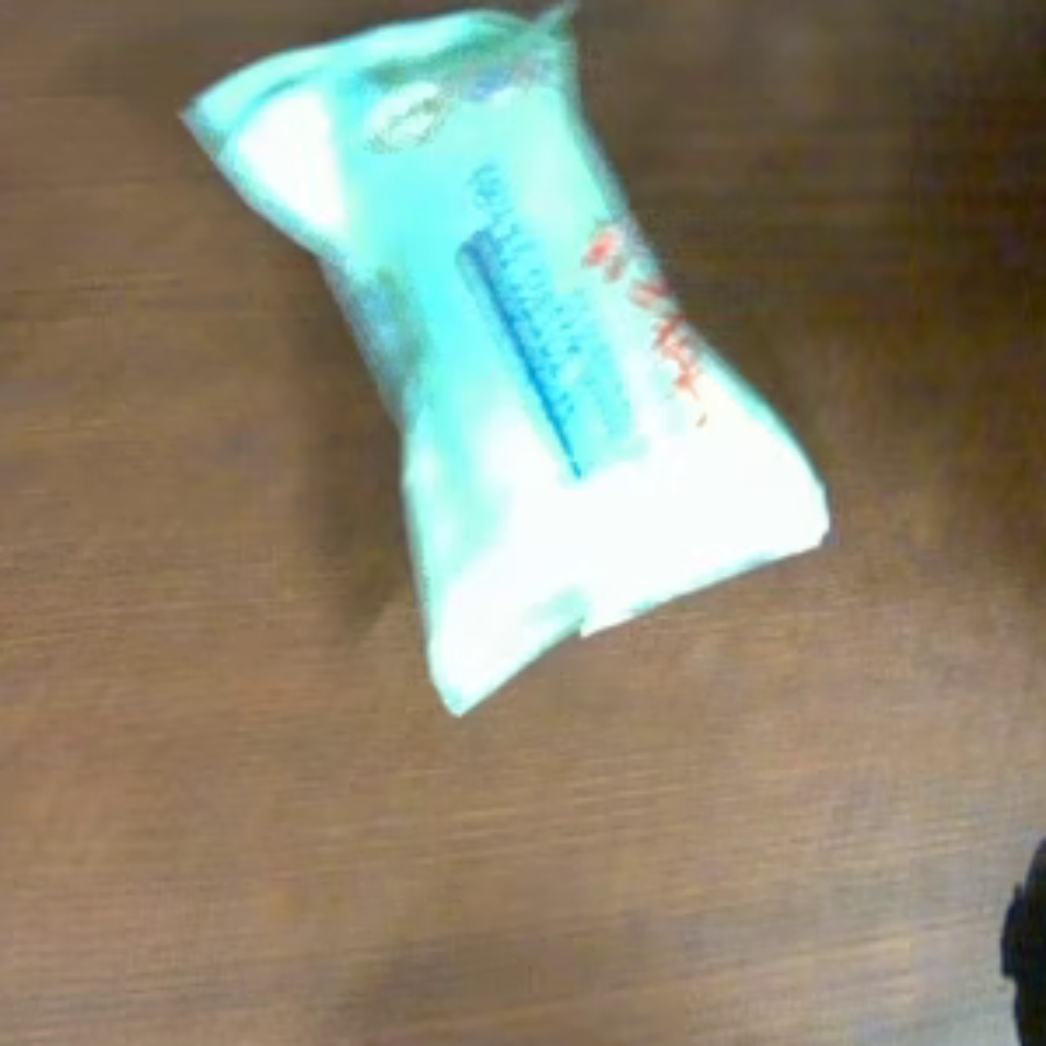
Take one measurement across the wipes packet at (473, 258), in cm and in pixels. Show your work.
Real size ≈ 12.4 cm
Opposite edges: (366, 34), (640, 609)
Size in the image = sqrt((640 - 366)^2 + (609 - 34)^2) = 637 px
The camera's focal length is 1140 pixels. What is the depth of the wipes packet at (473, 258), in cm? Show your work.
Depth = focal length * real size / size in the image = 1140 * 12.4 / 637 = 22.2 cm
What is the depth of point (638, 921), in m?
0.227
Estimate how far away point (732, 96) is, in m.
0.261
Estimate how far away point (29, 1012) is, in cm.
21.3
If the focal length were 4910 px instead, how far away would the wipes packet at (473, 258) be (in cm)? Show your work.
Depth = focal length * real size / size in the image = 4910 * 12.4 / 637 = 95.6 cm
